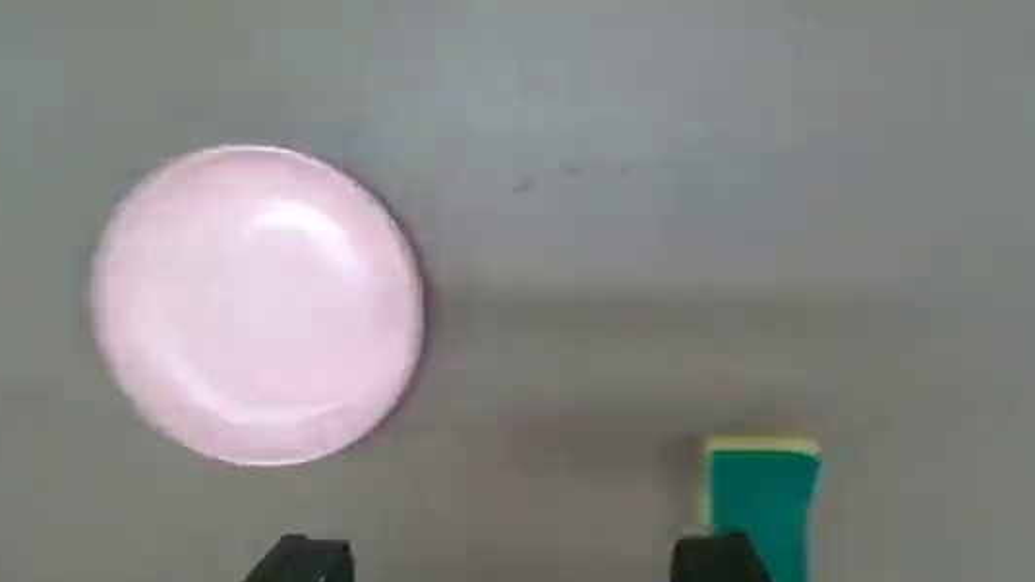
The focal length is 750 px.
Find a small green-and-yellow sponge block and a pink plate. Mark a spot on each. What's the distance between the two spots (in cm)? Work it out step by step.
Small green-and-yellow sponge block: at (759, 476), depth ≈ 45.9 cm
Pink plate: at (256, 287), depth ≈ 47.4 cm
Difference across the image ≈ 33.6 cm
Depth difference = 47.4 − 45.9 = 1.5 cm
Total distance = √(difference across the image² + depth difference²) = √(33.6² + 1.5²) = 33.6 cm
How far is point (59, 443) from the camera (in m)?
0.500
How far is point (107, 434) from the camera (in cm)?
49.8
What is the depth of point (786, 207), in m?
0.458
